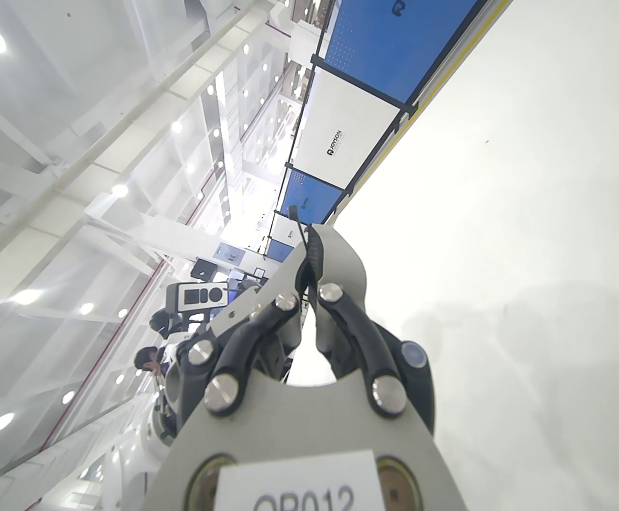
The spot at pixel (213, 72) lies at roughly 5.37 metres from the camera.
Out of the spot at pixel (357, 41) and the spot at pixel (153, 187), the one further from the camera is the spot at pixel (153, 187).
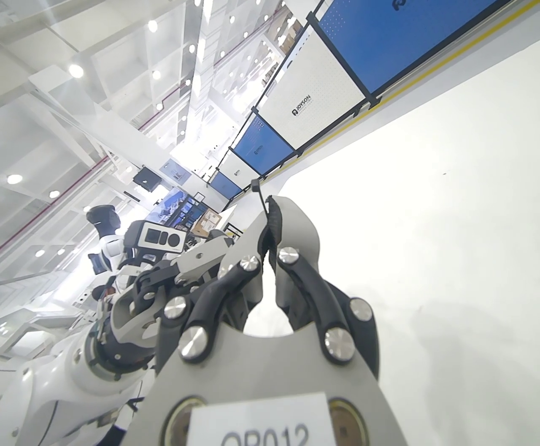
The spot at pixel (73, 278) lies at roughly 5.55 metres from the camera.
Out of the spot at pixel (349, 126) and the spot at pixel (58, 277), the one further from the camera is the spot at pixel (58, 277).
